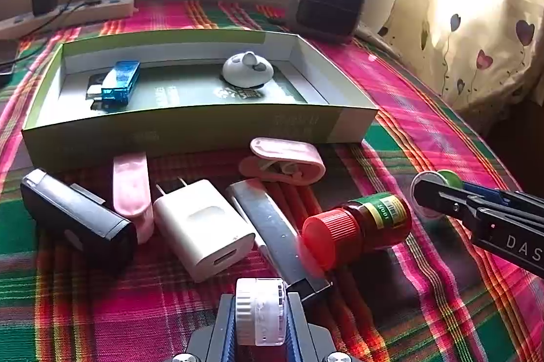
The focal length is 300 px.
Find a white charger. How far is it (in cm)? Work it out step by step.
Pixel: (204, 228)
Edges: (179, 188), (230, 266)
Apparent span = √((230 - 179)² + (266 - 188)²) = 93 px
Physical span ≈ 4.3 cm
Depth = focal length × physical span / apparent span = 300 × 4.3 / 93 = 13.9 cm
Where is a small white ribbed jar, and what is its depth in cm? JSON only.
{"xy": [260, 310], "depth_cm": 10.3}
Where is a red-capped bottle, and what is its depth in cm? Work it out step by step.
Pixel: (355, 223)
Edges: (343, 203), (363, 252)
Apparent span = √((363 - 343)² + (252 - 203)²) = 53 px
Physical span ≈ 2.5 cm
Depth = focal length × physical span / apparent span = 300 × 2.5 / 53 = 14.2 cm
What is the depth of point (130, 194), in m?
0.127
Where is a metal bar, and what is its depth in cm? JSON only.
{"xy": [274, 230], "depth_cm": 14.8}
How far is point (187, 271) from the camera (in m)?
0.128
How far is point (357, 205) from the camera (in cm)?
14.2
